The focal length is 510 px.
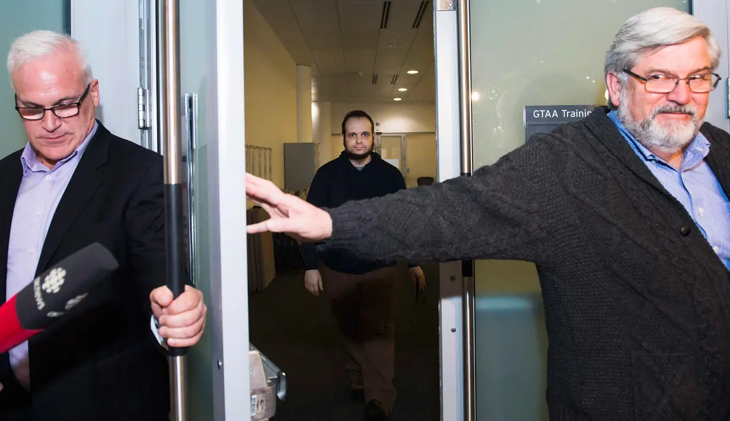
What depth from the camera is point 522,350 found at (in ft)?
6.06

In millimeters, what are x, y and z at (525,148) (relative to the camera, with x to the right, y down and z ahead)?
(389, -150, 1230)

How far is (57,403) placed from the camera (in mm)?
1228

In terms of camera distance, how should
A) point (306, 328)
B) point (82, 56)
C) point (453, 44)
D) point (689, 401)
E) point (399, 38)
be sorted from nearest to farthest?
1. point (689, 401)
2. point (82, 56)
3. point (453, 44)
4. point (306, 328)
5. point (399, 38)

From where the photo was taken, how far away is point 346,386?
11.5 feet

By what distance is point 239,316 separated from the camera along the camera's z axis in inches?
32.4

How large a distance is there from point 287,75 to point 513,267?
732cm

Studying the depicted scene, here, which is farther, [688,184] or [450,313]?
[450,313]

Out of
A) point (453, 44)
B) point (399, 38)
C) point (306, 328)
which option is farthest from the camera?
point (399, 38)

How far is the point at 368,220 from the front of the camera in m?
1.07

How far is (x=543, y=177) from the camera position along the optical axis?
1174 millimetres

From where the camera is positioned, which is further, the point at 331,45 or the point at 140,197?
the point at 331,45

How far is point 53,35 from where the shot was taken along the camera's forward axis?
1.29 meters

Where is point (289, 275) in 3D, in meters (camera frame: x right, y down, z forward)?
(-1.20, 1.03, 8.02)

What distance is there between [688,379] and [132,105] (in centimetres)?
172

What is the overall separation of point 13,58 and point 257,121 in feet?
17.5

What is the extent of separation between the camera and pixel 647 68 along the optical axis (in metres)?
1.23

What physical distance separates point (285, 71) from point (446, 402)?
729 cm

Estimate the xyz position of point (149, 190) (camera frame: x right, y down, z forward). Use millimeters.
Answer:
(-540, -50, 1267)

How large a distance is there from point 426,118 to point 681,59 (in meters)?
13.3

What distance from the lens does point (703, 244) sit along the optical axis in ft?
3.83

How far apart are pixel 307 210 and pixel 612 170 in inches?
28.2

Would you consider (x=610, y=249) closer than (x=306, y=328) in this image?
Yes
